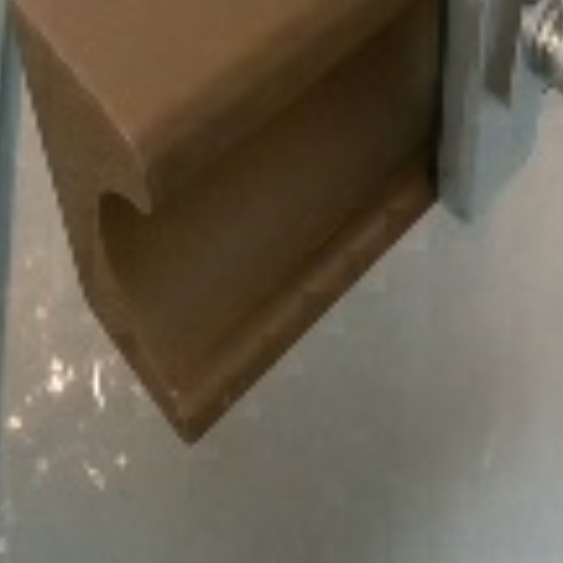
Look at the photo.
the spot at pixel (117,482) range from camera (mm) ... 284
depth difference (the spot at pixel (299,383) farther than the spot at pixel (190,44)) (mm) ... 198
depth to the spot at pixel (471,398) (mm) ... 286
